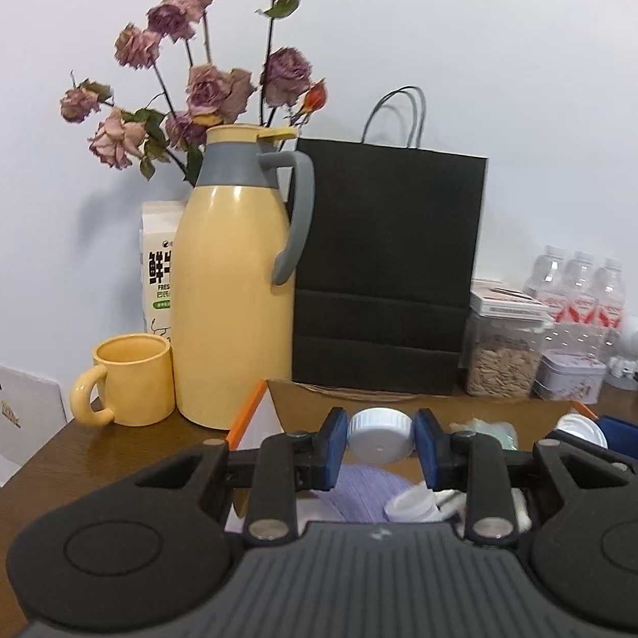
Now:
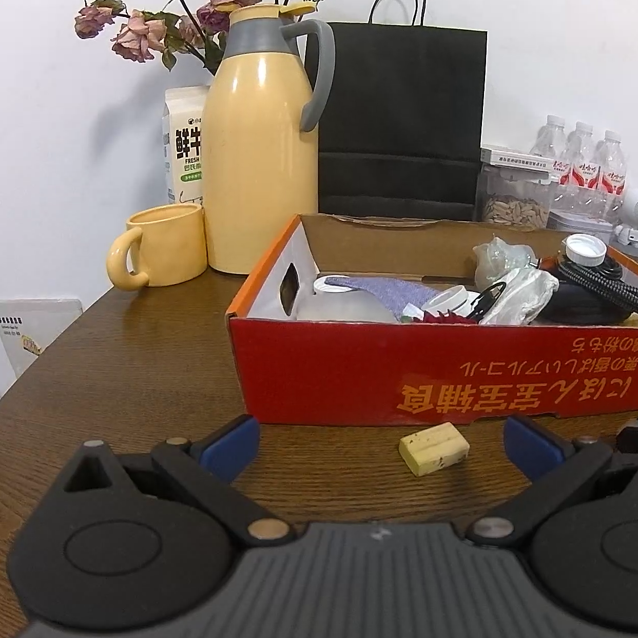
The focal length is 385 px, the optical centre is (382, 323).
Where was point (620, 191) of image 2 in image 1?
[617, 323]
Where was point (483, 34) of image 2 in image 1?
[482, 161]
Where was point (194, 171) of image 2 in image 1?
[167, 299]
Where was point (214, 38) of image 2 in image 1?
[196, 146]
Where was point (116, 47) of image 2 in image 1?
[92, 149]
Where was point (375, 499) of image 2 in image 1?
out of view
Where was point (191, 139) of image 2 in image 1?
[164, 264]
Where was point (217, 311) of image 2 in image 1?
hidden
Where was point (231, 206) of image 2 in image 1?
[197, 357]
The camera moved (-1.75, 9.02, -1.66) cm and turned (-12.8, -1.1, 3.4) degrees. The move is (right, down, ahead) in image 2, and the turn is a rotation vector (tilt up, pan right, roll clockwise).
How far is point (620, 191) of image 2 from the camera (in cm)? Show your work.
In image 1: (617, 323)
Lens distortion: too large to triangulate
Estimated depth ≈ 58.2 cm
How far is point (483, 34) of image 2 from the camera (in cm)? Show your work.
In image 1: (482, 161)
Lens distortion: too large to triangulate
Estimated depth ≈ 40.6 cm
